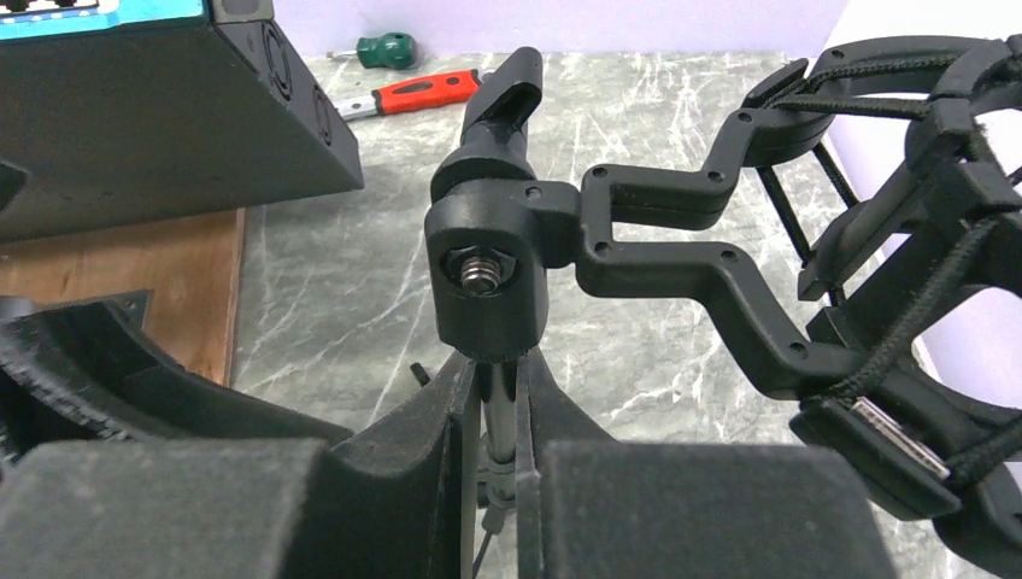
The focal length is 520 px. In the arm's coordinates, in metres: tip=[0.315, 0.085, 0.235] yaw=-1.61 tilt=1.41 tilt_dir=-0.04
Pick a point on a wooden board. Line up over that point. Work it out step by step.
Wooden board: pixel (171, 258)
Going straight down, the gripper lands at: (500, 352)
Error right in the image ~ -0.274 m
Error up in the image ~ 0.173 m
Image right, in the arm's axes = (cos(yaw), sin(yaw)) = (cos(-1.61), sin(-1.61)) = (-0.039, -0.999)
Image up, in the arm's axes = (-sin(yaw), cos(yaw)) = (0.999, -0.039)
Move = error right * image right + error up * image up = -0.274 * (-0.039, -0.999) + 0.173 * (0.999, -0.039) = (0.184, 0.267) m
Goal = tip + move = (0.315, 0.085) + (0.184, 0.267) = (0.499, 0.352) m
Length of the move = sqrt(0.184**2 + 0.267**2) = 0.324 m
Lined up to begin with (within 0.02 m)? 0.324 >= 0.02, so no
